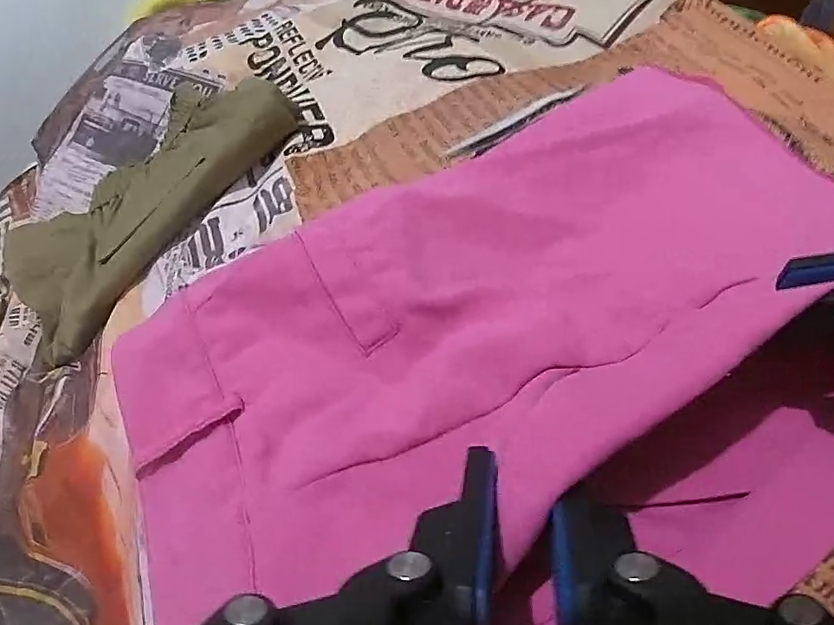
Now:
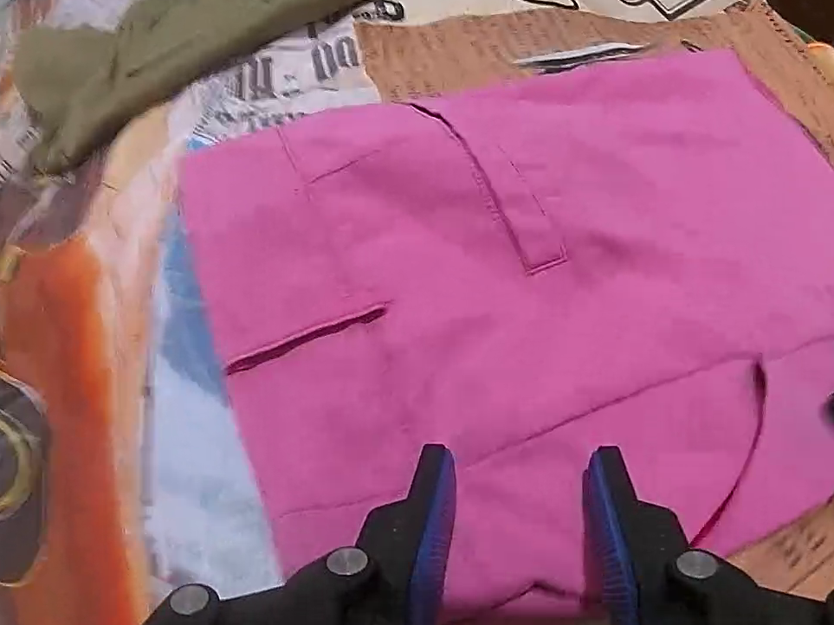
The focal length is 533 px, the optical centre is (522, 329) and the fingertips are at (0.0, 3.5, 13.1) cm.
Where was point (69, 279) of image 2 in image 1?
[83, 469]
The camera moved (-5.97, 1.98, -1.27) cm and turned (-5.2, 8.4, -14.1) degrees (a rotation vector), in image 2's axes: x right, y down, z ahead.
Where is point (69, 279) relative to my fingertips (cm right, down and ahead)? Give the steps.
In image 1: (83, 469)
Lens distortion: too large to triangulate
Estimated depth ≈ 19.4 cm
Right of the camera ≈ -22.7 cm
Down from the camera ≈ -2.5 cm
Offset = (right, down, depth) − fingertips = (-22.7, -2.5, 19.4) − (0.0, 3.5, 13.1) = (-22.7, -6.0, 6.3) cm
Is that point where the fingertips would close? no
